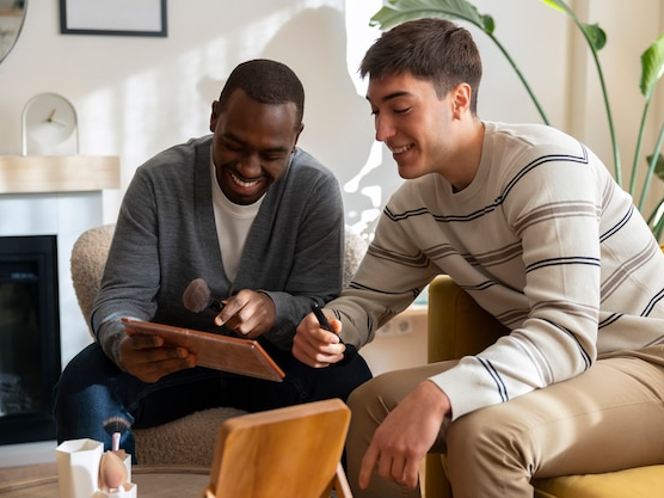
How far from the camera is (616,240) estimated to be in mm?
1736

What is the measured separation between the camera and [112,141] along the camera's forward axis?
10.9ft

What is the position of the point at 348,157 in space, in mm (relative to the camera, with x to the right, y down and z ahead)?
(59, -336, 3535)

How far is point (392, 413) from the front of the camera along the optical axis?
149 cm

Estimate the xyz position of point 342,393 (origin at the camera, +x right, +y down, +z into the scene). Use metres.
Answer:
(0.02, 0.29, 1.94)

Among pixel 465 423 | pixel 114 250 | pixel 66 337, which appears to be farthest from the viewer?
pixel 66 337

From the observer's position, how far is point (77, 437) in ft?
5.80

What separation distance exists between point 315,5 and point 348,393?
1883 mm

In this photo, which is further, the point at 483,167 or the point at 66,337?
the point at 66,337

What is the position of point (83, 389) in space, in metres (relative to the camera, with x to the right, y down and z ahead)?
(-0.46, 0.26, 1.81)

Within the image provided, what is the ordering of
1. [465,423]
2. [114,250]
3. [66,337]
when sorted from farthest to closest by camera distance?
[66,337]
[114,250]
[465,423]

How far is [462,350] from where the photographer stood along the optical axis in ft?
6.53

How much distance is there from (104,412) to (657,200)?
263cm

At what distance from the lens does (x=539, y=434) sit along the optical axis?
1.51m

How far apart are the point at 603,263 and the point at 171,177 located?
2.98 feet

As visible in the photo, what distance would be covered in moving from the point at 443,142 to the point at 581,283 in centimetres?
38

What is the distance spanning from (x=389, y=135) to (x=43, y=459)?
6.52 ft

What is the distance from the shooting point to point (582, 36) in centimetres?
365

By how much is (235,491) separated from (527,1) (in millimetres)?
2940

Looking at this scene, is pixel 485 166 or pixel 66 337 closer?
pixel 485 166

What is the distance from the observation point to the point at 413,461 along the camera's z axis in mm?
1442

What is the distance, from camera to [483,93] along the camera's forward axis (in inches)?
143

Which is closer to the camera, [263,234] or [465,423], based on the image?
[465,423]
